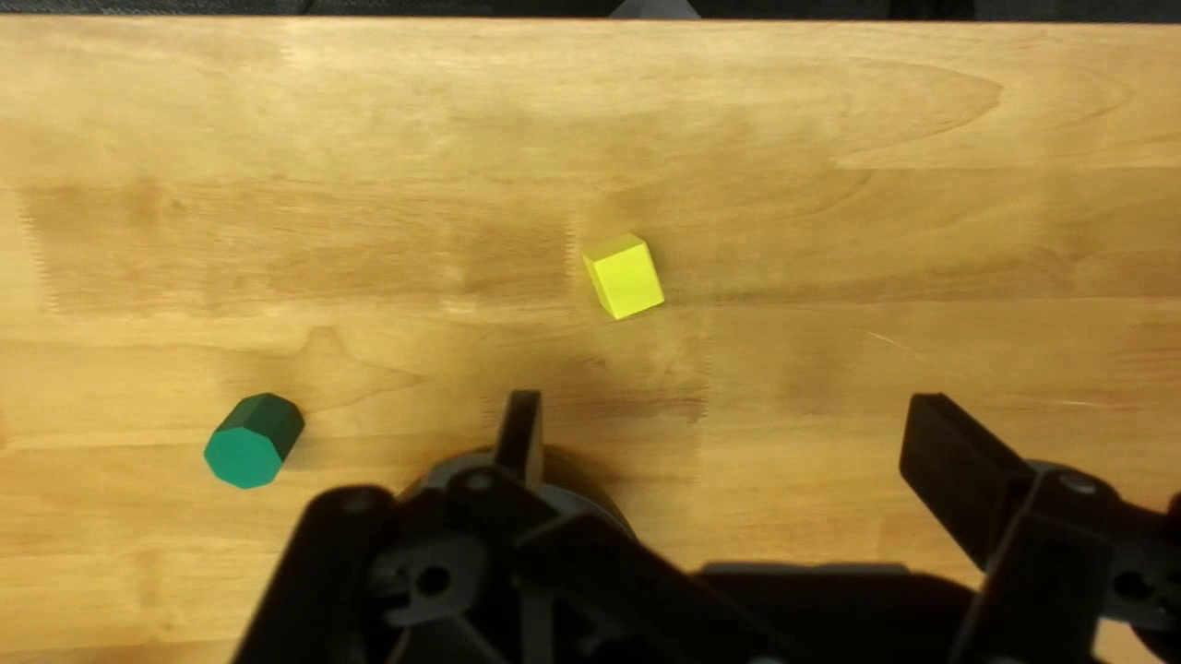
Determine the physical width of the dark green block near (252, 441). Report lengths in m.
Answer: That'd be about 0.037 metres.
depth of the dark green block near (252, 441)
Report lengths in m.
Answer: The depth is 0.357 metres.
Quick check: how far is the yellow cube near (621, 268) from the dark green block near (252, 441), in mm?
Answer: 214 millimetres
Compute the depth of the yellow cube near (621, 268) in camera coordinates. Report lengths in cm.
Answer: Looks like 33.9 centimetres.
